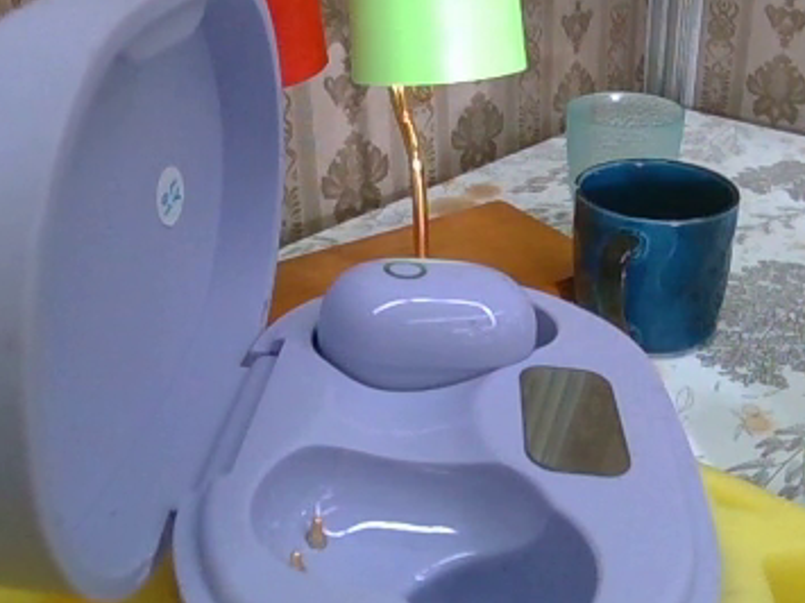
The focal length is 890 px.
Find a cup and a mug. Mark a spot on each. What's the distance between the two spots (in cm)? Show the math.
Cup: pixel (624, 130), depth ~ 55.2 cm
Mug: pixel (654, 255), depth ~ 45.6 cm
Gap in the image plane ~ 7.1 cm
Depth gap = 55.2 - 45.6 = 9.6 cm
Distance = sqrt(gap in the image plane**2 + depth gap**2) = sqrt(7.1**2 + 9.6**2) = 11.9 cm
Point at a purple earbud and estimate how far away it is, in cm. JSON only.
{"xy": [413, 323], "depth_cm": 9.3}
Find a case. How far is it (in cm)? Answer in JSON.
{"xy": [454, 554], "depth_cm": 7.5}
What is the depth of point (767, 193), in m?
0.698
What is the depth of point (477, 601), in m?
0.073
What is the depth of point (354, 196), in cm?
68.5
